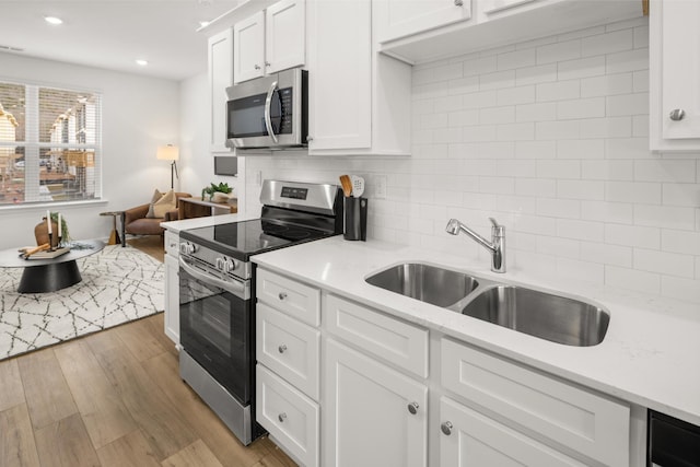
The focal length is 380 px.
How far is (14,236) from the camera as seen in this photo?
17.6 ft

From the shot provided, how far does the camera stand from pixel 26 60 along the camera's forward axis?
207 inches

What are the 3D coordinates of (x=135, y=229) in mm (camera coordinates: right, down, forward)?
(-3173, -65, 5637)

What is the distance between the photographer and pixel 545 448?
90 cm

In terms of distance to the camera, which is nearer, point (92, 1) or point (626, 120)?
point (626, 120)

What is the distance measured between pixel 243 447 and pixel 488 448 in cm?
129

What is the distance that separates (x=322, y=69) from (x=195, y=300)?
4.59ft

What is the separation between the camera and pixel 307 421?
5.09ft

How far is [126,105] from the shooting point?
6211 mm

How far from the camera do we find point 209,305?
6.51ft

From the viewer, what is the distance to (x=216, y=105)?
2689 millimetres

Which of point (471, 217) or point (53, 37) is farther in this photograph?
point (53, 37)

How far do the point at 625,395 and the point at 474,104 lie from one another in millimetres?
1299

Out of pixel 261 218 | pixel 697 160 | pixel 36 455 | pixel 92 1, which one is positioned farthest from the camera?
pixel 92 1

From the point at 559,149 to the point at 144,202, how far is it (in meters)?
6.72

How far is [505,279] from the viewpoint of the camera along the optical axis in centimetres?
147

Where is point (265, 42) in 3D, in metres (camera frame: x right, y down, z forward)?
(-0.50, -1.12, 2.23)

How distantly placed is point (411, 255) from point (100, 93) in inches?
248

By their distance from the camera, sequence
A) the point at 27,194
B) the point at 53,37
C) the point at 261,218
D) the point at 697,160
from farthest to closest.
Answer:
the point at 27,194 → the point at 53,37 → the point at 261,218 → the point at 697,160

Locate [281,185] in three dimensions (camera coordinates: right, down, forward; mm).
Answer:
(-453, -319, 2531)

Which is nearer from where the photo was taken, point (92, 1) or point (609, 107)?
point (609, 107)

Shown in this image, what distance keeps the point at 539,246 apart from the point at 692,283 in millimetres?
477

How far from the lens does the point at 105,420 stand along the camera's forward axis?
79.1 inches
